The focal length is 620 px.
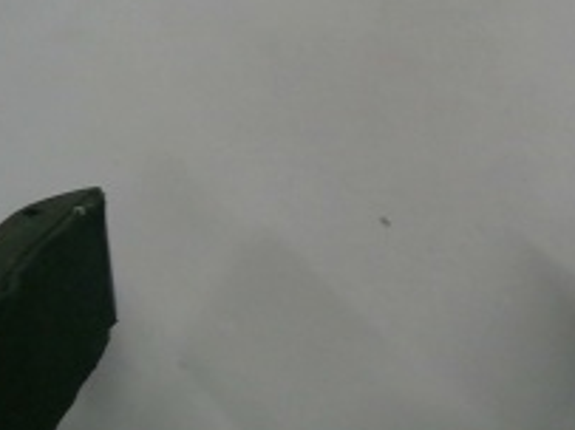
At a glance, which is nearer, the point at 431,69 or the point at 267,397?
the point at 267,397

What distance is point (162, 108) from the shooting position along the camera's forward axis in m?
0.13

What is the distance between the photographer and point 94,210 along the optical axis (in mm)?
86

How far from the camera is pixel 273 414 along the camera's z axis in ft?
0.36

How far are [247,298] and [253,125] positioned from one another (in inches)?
1.46

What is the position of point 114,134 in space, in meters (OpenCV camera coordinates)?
(-0.036, -0.017, 0.133)

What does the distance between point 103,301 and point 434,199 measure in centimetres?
6.6

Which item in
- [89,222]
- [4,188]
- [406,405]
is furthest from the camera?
[4,188]

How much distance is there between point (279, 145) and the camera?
0.423 feet

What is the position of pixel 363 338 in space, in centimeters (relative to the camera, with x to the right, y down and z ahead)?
(1.4, 2.2, 11.3)

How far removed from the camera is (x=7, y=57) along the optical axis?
0.14 m

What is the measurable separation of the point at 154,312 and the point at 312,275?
0.03 metres

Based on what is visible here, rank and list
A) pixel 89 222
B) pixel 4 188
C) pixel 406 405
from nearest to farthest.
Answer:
pixel 89 222
pixel 406 405
pixel 4 188

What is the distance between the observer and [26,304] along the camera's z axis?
71mm

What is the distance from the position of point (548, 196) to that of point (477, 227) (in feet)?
0.05

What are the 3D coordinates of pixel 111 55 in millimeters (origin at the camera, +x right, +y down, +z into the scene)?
(-40, -36, 141)

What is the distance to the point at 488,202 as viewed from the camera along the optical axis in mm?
121

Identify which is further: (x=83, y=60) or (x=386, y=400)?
(x=83, y=60)

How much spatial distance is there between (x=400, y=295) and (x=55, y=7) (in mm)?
105

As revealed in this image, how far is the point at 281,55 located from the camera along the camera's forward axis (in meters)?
0.14

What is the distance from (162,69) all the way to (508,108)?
3.01 inches

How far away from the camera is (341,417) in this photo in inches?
4.26

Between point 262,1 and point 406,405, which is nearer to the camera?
point 406,405
